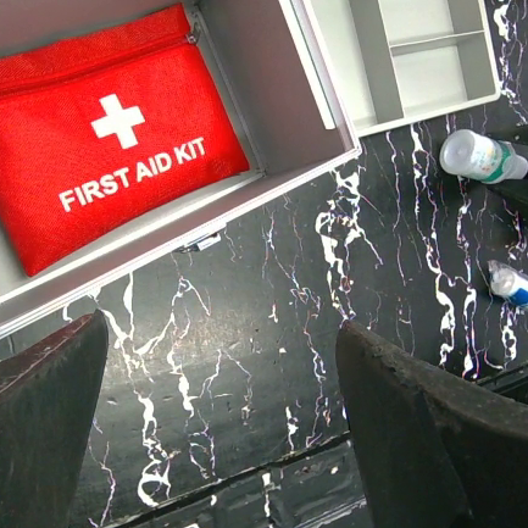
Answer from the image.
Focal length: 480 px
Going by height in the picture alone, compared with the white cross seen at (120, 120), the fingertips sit lower.
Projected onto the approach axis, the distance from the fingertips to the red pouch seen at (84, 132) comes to 19 centimeters.
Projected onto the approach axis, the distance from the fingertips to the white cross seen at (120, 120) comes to 20 centimeters.
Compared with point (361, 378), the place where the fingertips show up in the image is higher.
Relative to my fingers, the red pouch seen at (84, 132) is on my left.
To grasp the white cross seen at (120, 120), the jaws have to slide left.
